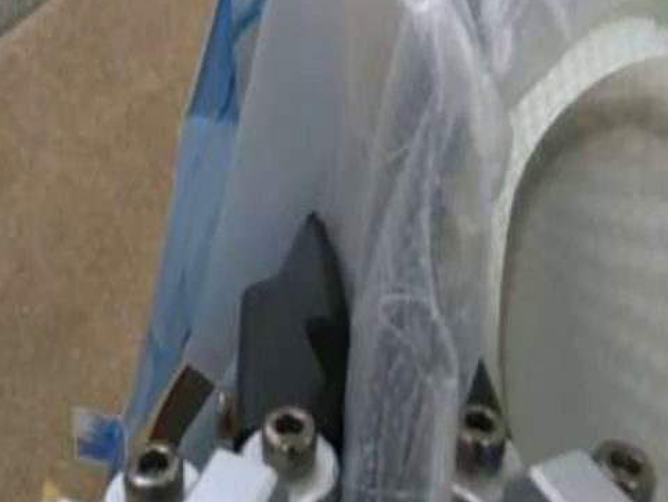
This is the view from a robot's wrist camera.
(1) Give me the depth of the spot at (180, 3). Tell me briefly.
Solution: Around 73.2 centimeters.
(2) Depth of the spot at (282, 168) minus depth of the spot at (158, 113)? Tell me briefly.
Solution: Something like -52.2 centimeters.
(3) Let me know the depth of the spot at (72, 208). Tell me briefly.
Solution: About 56.9 centimeters from the camera.
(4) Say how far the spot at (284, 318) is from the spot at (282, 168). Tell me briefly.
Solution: Around 2.7 centimeters.
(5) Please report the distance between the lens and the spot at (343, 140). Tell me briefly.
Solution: Depth: 12.2 centimeters.
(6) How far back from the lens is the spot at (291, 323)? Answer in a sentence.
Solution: It's about 11.7 centimeters away.
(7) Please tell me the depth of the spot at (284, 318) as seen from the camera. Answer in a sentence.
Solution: The spot at (284, 318) sits about 11.8 centimeters away.
